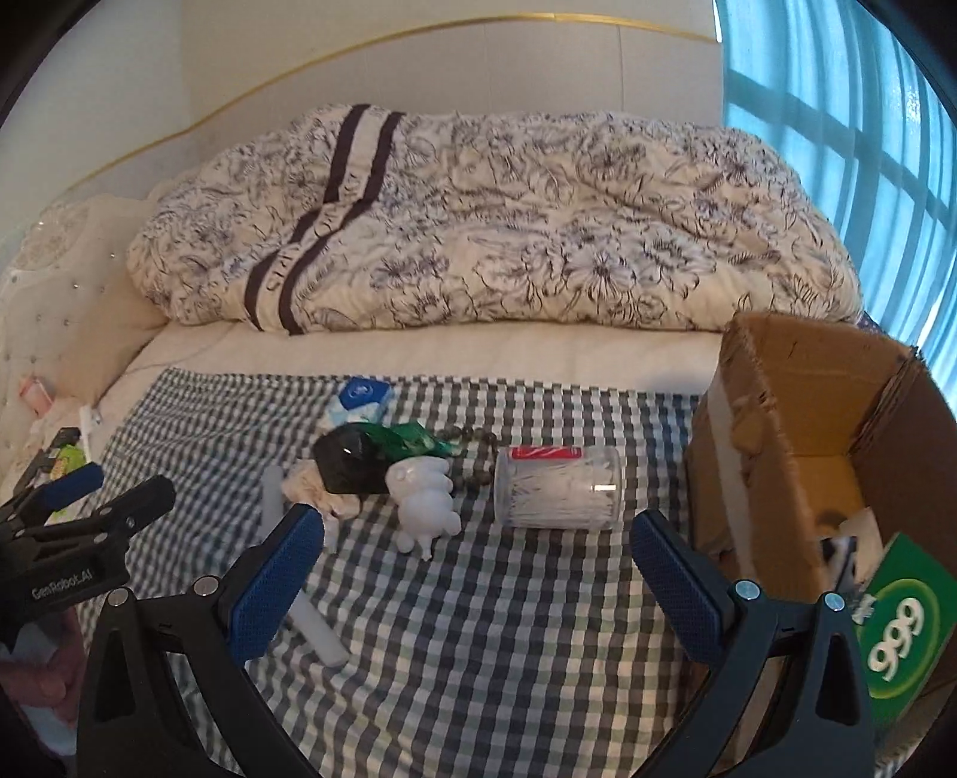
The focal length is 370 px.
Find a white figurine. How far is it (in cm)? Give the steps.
Location: (417, 482)
Edges: (398, 512), (452, 503)
Size in the image = sqrt((452 - 398)^2 + (512 - 503)^2) = 55 px
True size ≈ 4.1 cm
Depth = focal length * true size / size in the image = 370 * 4.1 / 55 = 27.6 cm
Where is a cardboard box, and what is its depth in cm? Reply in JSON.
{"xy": [782, 428], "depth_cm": 12.5}
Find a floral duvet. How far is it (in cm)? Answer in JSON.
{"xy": [353, 217], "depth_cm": 62.6}
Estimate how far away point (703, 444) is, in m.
0.226
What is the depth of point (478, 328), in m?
0.471
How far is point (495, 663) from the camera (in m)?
0.198
